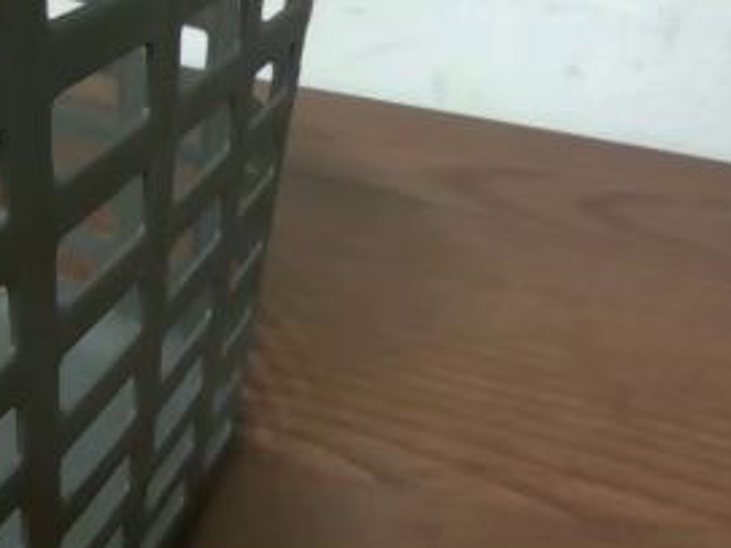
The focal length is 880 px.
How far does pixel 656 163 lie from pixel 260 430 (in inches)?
13.92

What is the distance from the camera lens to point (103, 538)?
8.67 inches

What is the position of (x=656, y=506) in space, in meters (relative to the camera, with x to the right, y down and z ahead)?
(0.109, 0.087, 0.326)

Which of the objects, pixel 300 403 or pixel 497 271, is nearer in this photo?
pixel 300 403

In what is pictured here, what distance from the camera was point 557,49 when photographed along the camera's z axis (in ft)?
1.863

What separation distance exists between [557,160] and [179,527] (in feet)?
1.187

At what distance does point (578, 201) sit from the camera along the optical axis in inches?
20.28

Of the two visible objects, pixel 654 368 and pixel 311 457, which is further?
pixel 654 368

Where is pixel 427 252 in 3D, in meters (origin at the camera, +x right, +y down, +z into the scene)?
(0.033, -0.011, 0.453)

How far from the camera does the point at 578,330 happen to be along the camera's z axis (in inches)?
16.16

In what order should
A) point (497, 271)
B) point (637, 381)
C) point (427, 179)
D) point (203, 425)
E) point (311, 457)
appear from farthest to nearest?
point (427, 179) > point (497, 271) > point (637, 381) > point (311, 457) > point (203, 425)

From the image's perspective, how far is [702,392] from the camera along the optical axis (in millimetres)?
382

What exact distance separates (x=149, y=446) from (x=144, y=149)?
9.7 cm

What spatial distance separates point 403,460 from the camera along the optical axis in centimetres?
33.3

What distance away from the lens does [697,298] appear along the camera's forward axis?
1.452 feet

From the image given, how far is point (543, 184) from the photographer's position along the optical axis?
0.527 metres

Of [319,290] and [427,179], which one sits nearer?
[319,290]

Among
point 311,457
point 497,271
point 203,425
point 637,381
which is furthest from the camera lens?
point 497,271

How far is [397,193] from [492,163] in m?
0.077

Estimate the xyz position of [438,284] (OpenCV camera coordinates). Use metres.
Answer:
(0.036, 0.005, 0.431)

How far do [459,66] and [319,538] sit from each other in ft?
1.235

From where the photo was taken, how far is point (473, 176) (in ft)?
1.732

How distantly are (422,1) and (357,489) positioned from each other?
36.0 cm
